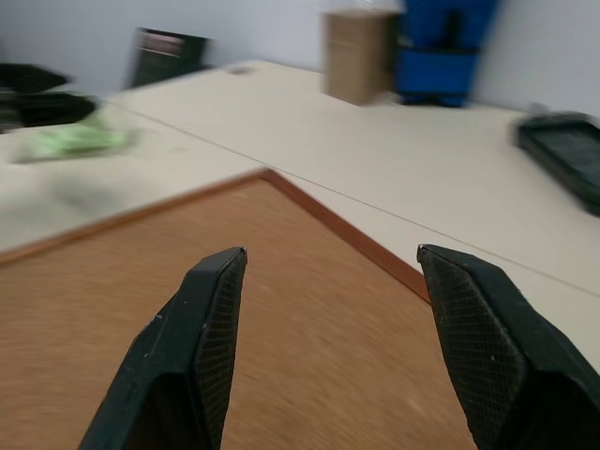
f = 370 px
> Identify the one closer to the camera: the spot at (201, 134) or the spot at (75, 315). Tell me briefly.
That would be the spot at (75, 315).
> In this picture, how far from the camera is the spot at (341, 88)? (Unit: cm) Tell me briefly.
62.2 cm or so.
> Give me the range from the camera to the spot at (388, 307). (Unit: cm) Tell me briefly.
That's 24.9 cm.
> Am I right that the spot at (42, 377) is closer to the camera than the spot at (73, 135), or not?
Yes.
> In this photo, does the spot at (40, 428) lie less than 33 cm from the point the shot was taken from?
Yes.
> Next, the distance between the spot at (42, 377) and the spot at (201, 134). (Unit: cm) Tell me briefly.
Straight line: 39.2 cm.
